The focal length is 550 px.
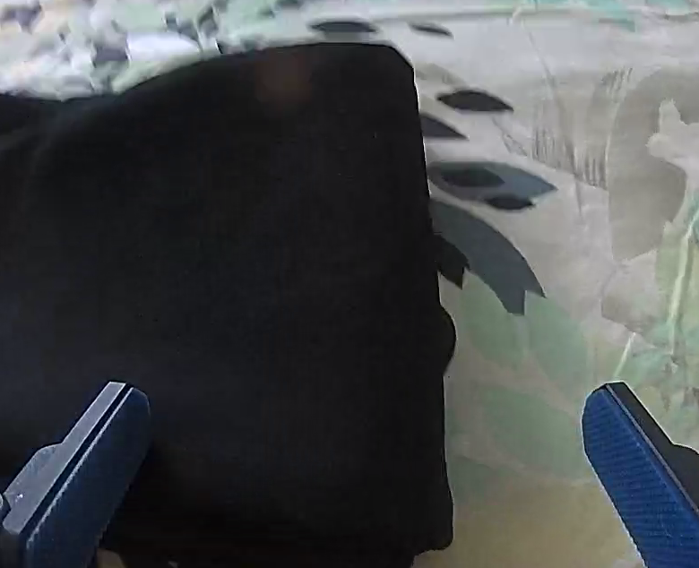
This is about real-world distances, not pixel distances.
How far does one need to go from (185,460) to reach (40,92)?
9.37 inches

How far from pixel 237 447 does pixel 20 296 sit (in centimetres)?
9.0

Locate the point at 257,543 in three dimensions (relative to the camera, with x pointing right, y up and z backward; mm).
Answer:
(-22, -62, -121)

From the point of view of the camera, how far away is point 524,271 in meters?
0.18

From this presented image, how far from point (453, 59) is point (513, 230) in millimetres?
100

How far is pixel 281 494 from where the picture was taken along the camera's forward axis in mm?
117

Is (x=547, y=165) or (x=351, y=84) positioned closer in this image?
(x=351, y=84)

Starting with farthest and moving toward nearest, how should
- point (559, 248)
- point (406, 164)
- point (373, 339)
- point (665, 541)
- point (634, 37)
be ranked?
point (634, 37)
point (559, 248)
point (406, 164)
point (373, 339)
point (665, 541)

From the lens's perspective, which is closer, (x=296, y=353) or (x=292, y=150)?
(x=296, y=353)

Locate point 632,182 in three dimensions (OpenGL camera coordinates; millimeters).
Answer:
(108, 37, -189)

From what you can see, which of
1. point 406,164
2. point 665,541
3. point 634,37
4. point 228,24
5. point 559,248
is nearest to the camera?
point 665,541

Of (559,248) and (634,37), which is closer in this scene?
(559,248)

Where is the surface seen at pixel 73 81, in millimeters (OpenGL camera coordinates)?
(-152, 107, -260)

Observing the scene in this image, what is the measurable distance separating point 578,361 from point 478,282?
0.137 feet

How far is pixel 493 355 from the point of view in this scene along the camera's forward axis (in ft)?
0.54

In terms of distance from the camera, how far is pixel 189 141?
16.7 cm

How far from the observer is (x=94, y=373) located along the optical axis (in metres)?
0.14

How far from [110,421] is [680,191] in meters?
0.20

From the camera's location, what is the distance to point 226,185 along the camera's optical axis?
0.16 meters

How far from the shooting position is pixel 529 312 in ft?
0.56

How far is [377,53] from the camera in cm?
17.8

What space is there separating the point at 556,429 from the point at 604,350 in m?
0.03

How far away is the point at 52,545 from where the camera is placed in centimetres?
7.1
